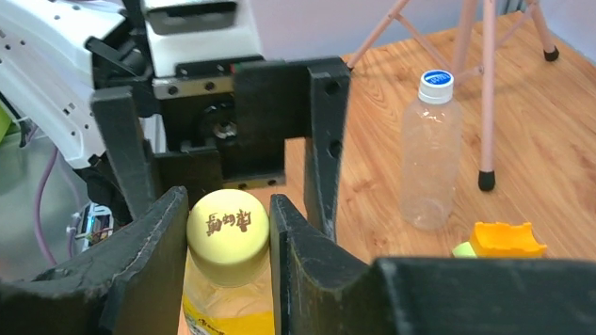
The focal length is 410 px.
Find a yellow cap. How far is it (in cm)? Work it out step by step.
Location: (228, 218)
Endpoints: (227, 189), (227, 286)
Size in pixels = 286 - 189 = 97 px
True size ≈ 3.3 cm
Depth = focal length × true size / size in pixels = 410 × 3.3 / 97 = 13.9 cm
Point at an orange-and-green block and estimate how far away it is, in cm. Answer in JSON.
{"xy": [500, 239], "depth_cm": 42.4}
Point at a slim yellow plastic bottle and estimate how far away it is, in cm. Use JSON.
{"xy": [228, 303], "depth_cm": 15.1}
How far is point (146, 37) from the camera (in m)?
0.290
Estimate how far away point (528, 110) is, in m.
0.607
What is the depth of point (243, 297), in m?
0.149
